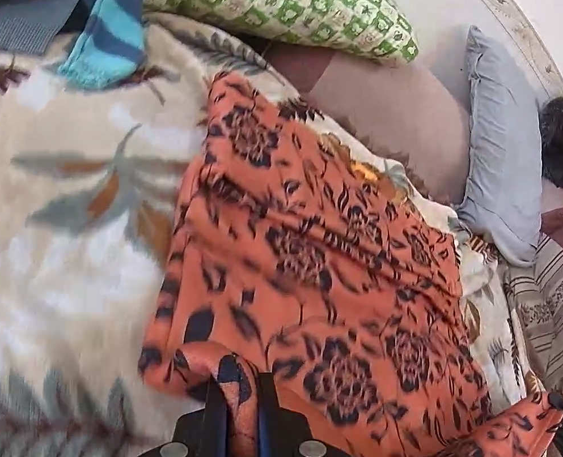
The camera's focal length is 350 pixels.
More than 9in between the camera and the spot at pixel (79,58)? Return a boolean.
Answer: True
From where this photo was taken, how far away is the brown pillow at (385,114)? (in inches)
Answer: 27.2in
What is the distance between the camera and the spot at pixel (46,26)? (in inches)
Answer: 11.5in
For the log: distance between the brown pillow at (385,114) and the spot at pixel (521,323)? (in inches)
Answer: 25.0in
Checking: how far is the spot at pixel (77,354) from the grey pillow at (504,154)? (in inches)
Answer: 34.3in
